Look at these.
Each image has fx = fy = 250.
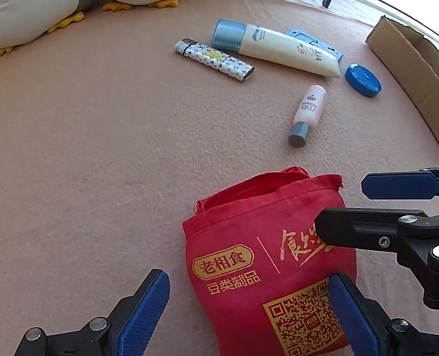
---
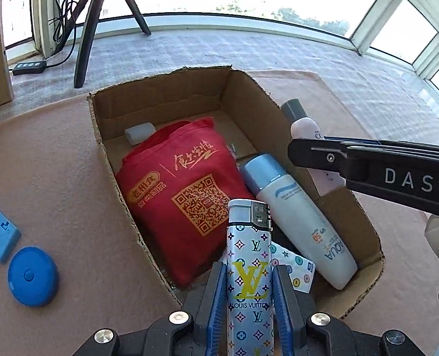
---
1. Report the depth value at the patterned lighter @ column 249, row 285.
Approximately 4.2 inches.
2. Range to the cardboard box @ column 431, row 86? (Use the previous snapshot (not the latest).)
Somewhere near 9.3 inches.
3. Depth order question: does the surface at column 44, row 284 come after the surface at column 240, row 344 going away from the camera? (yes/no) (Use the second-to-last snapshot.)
yes
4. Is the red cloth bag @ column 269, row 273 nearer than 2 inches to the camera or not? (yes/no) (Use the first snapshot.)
no
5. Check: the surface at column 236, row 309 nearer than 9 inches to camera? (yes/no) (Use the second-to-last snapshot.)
yes
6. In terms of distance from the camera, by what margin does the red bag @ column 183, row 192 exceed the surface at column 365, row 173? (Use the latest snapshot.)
Roughly 3.8 inches farther from the camera.
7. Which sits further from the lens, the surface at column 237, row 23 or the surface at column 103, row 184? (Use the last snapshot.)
The surface at column 237, row 23 is deeper.
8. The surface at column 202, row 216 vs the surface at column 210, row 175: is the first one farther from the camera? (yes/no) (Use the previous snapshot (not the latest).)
no
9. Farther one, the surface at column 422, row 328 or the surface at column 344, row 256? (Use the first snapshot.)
The surface at column 422, row 328, it's more distant.
